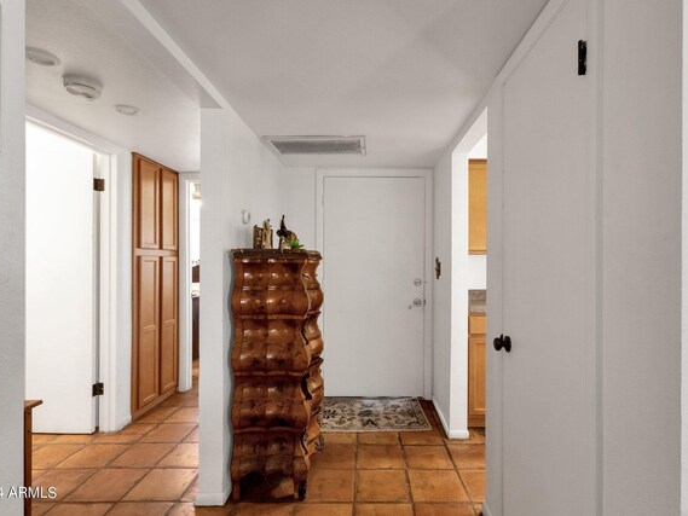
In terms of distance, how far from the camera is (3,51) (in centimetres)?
102

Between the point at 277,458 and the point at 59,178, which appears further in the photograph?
the point at 59,178

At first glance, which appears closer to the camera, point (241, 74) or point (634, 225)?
point (634, 225)

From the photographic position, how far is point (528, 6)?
5.02 ft

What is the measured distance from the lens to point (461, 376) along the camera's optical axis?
3.23 metres

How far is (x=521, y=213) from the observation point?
68.3 inches

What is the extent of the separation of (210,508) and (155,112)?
2.31 metres

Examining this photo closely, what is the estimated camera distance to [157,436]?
3354 mm

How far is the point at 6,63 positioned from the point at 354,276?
3353 mm

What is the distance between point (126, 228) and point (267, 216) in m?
1.16

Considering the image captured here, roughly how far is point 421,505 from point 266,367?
1113mm

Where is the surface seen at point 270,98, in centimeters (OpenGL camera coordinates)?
(-41, 89, -245)

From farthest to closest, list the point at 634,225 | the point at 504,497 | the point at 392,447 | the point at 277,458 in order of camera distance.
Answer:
the point at 392,447
the point at 277,458
the point at 504,497
the point at 634,225

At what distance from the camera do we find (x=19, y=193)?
1.08 m

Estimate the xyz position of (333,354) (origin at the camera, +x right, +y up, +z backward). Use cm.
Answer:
(-10, -92, -419)

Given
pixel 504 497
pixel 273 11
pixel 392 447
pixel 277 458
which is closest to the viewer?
pixel 273 11

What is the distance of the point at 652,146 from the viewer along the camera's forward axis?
0.91 meters

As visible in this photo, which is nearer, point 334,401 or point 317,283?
point 317,283

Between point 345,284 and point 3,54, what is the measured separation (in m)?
3.36

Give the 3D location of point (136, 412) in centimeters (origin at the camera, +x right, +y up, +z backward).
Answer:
(-173, -129, -370)

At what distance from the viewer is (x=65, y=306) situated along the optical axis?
11.2 feet

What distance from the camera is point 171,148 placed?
11.7 feet

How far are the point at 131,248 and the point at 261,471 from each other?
7.05 ft
